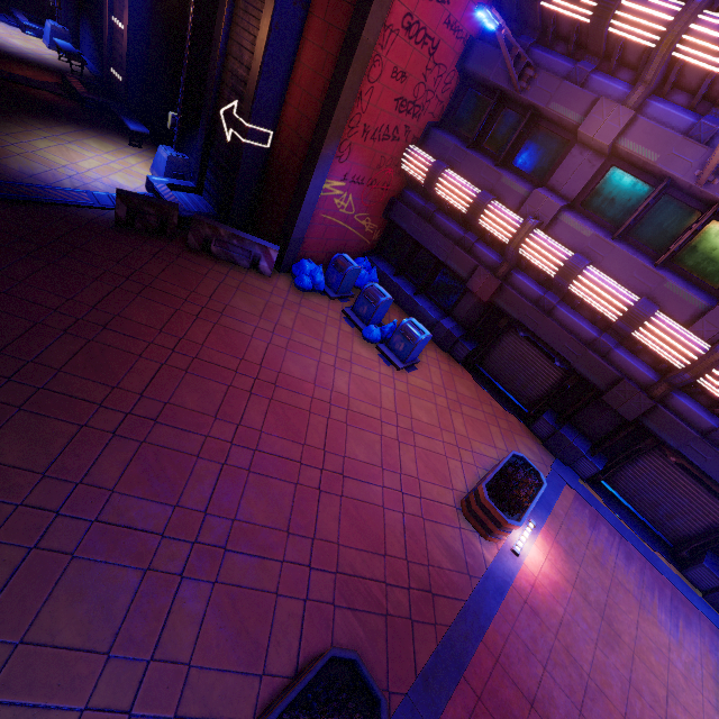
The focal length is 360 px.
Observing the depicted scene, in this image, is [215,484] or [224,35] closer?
[215,484]

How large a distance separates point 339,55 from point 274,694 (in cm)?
1197

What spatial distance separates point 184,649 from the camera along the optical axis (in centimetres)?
432

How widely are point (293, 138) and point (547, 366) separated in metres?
10.1

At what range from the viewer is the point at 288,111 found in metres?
10.2

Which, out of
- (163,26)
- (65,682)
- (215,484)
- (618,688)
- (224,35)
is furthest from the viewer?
(163,26)

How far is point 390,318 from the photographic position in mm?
12656

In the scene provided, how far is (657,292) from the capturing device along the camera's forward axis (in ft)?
28.3

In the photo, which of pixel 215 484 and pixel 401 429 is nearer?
pixel 215 484

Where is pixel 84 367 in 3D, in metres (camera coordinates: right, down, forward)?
(-4.86, 0.15, 6.37)

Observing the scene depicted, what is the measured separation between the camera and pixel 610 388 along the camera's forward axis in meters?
9.64

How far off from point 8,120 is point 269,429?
13.3 meters

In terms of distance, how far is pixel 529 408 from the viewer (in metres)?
11.7

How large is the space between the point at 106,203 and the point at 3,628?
33.2 feet

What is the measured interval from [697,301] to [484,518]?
6.93 meters

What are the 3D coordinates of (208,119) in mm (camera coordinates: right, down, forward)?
(-4725, -7501, 11242)

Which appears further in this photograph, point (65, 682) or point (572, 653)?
point (572, 653)

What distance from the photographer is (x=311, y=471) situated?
270 inches

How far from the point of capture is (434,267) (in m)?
12.9

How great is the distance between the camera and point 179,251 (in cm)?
1011

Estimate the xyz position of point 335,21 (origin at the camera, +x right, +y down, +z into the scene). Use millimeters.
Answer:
(-577, -8063, 8586)

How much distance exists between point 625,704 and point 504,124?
540 inches

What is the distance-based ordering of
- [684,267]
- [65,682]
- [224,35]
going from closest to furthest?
1. [65,682]
2. [684,267]
3. [224,35]
